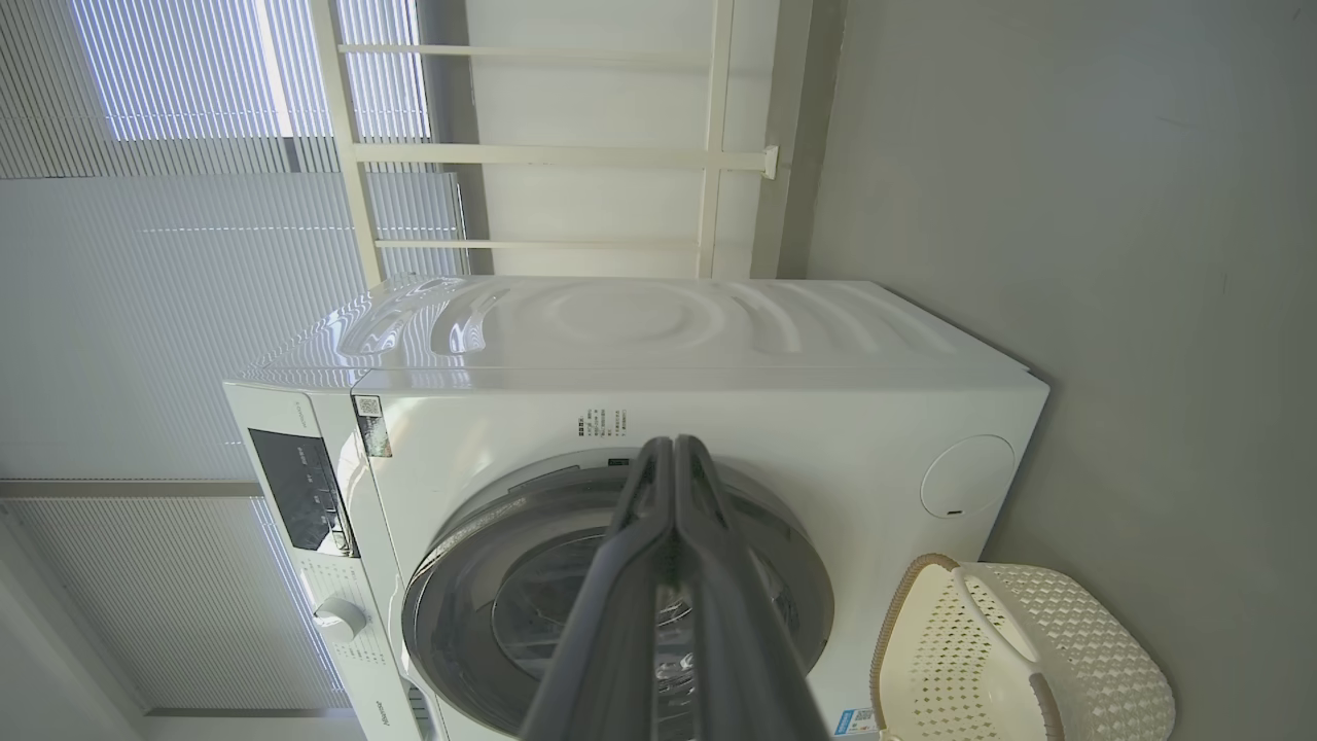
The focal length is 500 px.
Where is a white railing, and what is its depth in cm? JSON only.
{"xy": [711, 161], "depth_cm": 110.8}
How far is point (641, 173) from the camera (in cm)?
114.9
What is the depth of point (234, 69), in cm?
104.5
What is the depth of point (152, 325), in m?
1.244
